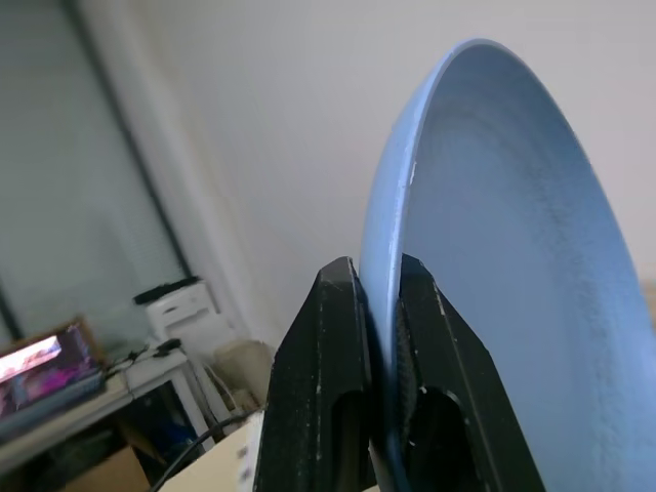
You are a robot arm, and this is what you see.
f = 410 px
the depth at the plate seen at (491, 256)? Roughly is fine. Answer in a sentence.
The depth of the plate seen at (491, 256) is 16 cm.
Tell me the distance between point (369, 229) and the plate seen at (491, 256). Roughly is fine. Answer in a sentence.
The estimated distance from the plate seen at (491, 256) to point (369, 229) is 10 cm.
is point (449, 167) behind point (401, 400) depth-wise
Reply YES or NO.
YES
